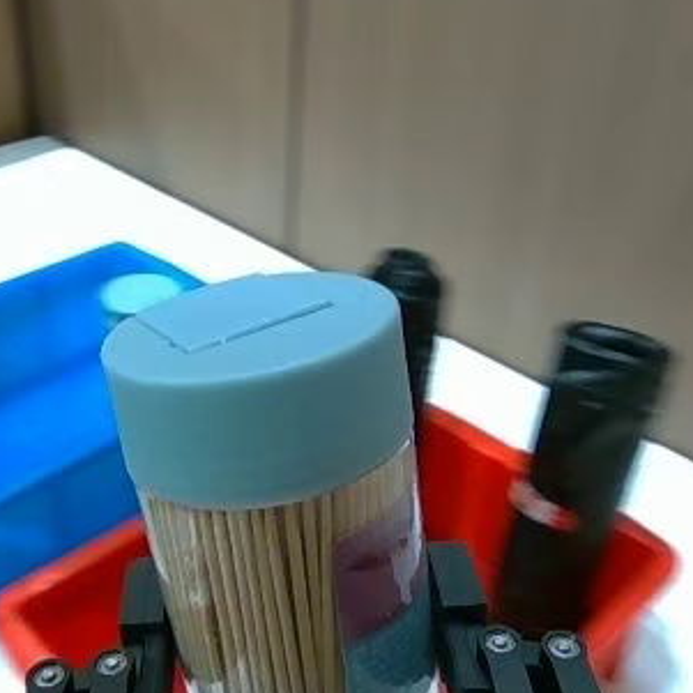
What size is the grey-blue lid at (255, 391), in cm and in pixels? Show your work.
True size ≈ 4.1 cm
Opposite edges: (119, 419), (403, 362)
Size in the image = sqrt((403 - 119)^2 + (419 - 362)^2) = 290 px
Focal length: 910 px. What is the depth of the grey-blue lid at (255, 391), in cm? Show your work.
Distance = focal length * true size / size in the image = 910 * 4.1 / 290 = 12.9 cm
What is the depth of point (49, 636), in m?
0.368
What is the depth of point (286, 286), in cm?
14.2
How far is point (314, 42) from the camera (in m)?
0.663
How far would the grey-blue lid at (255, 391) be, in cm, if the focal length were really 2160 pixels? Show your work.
Distance = focal length * true size / size in the image = 2160 * 4.1 / 290 = 30.5 cm
